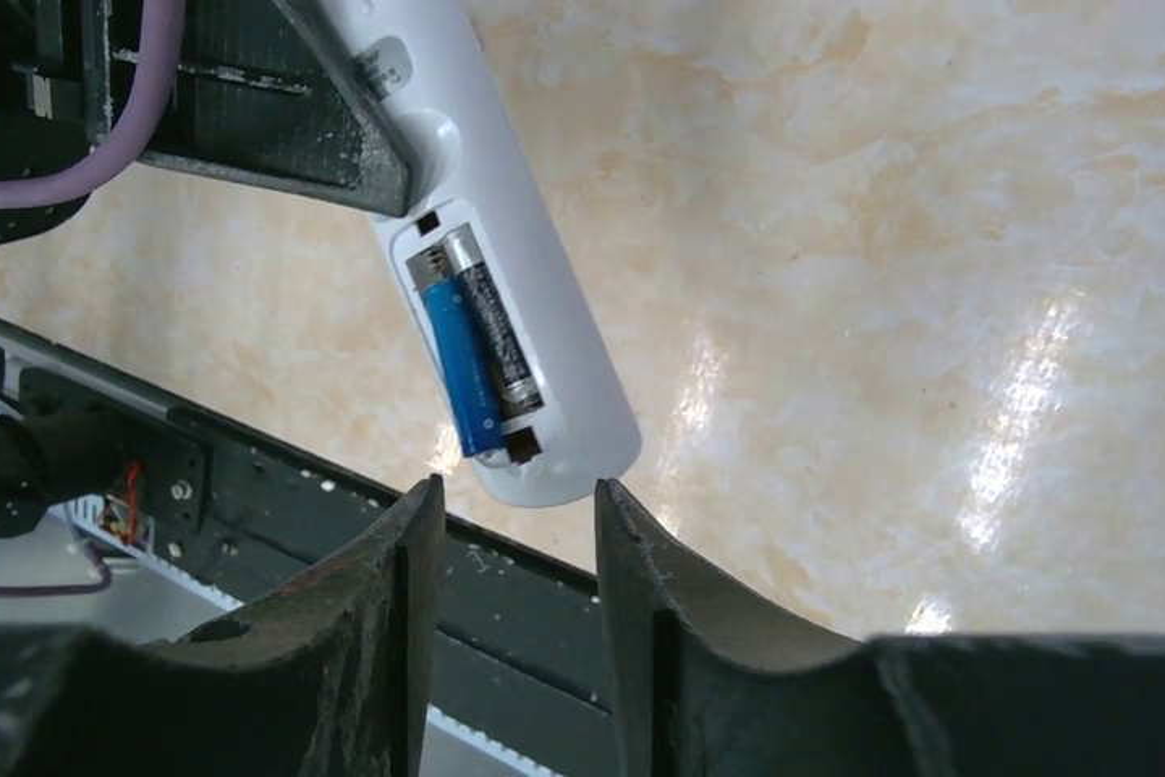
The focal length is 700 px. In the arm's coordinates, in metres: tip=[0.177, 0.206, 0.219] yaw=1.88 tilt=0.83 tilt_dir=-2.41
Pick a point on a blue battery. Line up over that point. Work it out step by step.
Blue battery: at (473, 397)
Going straight down, the gripper lands at: (550, 471)
Error right in the picture ~ -0.015 m
Error up in the picture ~ 0.018 m
Picture right, in the arm's axes = (cos(yaw), sin(yaw)) = (cos(1.88), sin(1.88)) = (-0.304, 0.953)
Picture up, in the arm's axes = (-sin(yaw), cos(yaw)) = (-0.953, -0.304)
Move = error right * picture right + error up * picture up = -0.015 * (-0.304, 0.953) + 0.018 * (-0.953, -0.304) = (-0.013, -0.020) m
New position = tip + move = (0.177, 0.206) + (-0.013, -0.020) = (0.164, 0.186) m
Length of the move = sqrt((-0.013)**2 + (-0.020)**2) = 0.024 m
Lined up already (within 0.02 m)? 0.024 >= 0.02, so no
